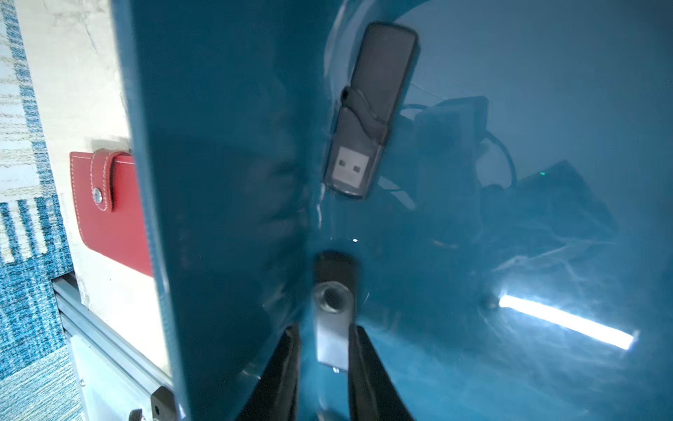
For a two-finger grasp, how wide is the dark grey drive near (367, 109)? [meters] Number only. Answer: 0.019
How much is the distance from the red wallet near (109, 211) to the dark grey drive near (367, 109)? [meters] Number only. Answer: 0.172
So which is further, the dark grey drive near (367, 109) or the red wallet near (109, 211)? Answer: red wallet
Say the depth of the metal swivel usb flash drive near (333, 309). [meters] Number only. Answer: 0.096
